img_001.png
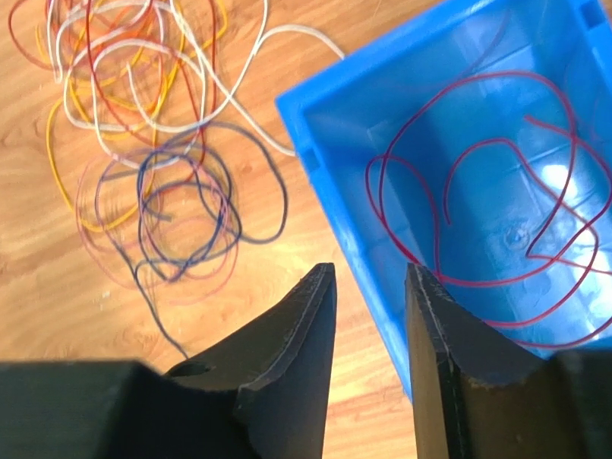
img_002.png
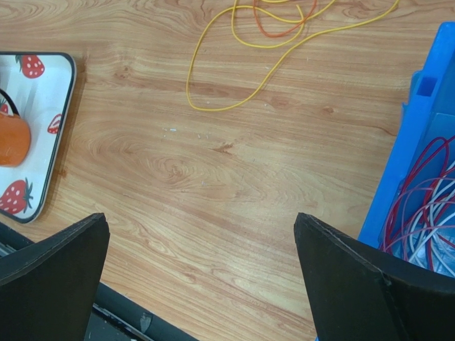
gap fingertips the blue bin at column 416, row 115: 5.2 inches
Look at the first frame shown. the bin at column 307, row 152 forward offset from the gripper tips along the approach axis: 3.9 inches
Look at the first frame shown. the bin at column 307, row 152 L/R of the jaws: left
